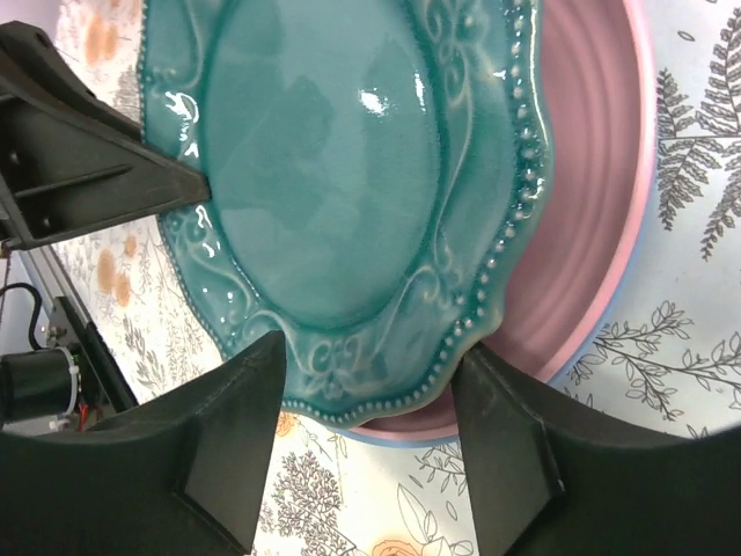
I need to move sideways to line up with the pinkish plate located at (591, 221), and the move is 0.07 meters right.
